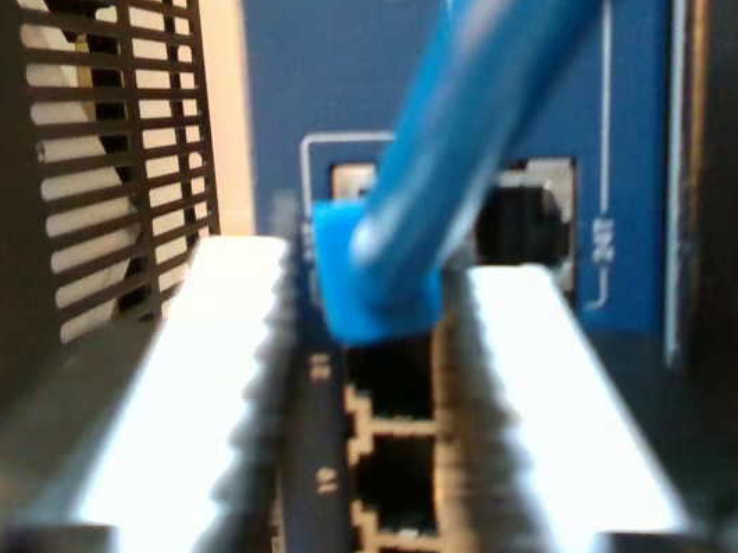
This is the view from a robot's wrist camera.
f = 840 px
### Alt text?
Blurry close-up of a blue cable and plug at a panel of ports

### Depth comparison between the spot near (339, 63) and the spot at pixel (129, 135): which is farther?
The spot at pixel (129, 135)

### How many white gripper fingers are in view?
There are two white gripper fingers.

### From the camera's point of view, how much farther is the spot at pixel (107, 63) than the spot at pixel (255, 10) (m)?
Approximately 0.303m

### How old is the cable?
The photo can't show how old the cable is.

